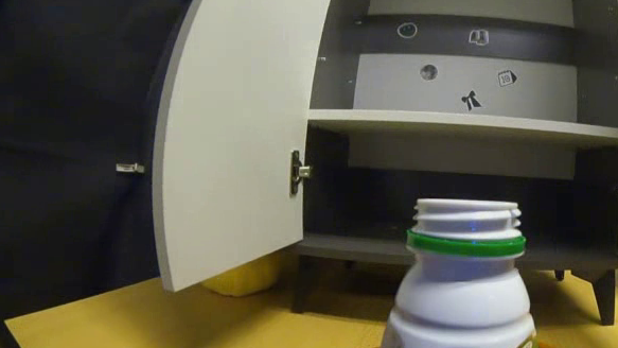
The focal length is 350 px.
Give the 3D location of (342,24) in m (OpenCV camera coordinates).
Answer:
(0.039, -0.318, 0.593)

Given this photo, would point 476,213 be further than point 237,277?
No

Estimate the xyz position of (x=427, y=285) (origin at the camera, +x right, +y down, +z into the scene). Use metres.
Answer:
(0.033, 0.037, 0.090)

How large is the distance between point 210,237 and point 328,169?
319 mm

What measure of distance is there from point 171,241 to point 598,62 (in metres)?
0.708

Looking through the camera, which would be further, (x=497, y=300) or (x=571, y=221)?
(x=571, y=221)

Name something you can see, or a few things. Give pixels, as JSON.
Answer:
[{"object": "green neck ring", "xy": [466, 246]}]

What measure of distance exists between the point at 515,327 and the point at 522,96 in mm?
686

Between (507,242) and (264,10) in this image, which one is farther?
(264,10)

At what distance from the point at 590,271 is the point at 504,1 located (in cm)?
68.9

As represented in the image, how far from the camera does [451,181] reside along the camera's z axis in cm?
63.9

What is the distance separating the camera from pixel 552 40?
0.559 m

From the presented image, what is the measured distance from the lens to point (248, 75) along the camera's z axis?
0.349 m

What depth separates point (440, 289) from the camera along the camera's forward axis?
86mm

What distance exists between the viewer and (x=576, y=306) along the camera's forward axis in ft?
1.308

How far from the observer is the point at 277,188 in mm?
427

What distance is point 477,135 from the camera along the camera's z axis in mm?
492

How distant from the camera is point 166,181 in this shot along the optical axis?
0.863 ft
